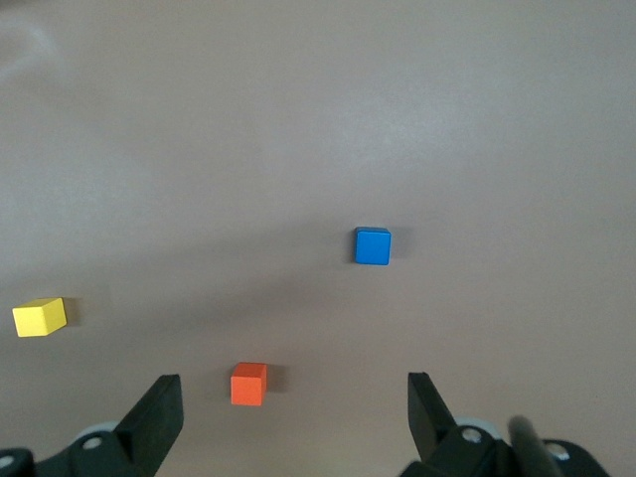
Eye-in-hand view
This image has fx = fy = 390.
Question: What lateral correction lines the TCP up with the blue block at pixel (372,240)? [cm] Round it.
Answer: 9 cm right.

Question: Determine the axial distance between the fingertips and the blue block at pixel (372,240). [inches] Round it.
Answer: 16 in.

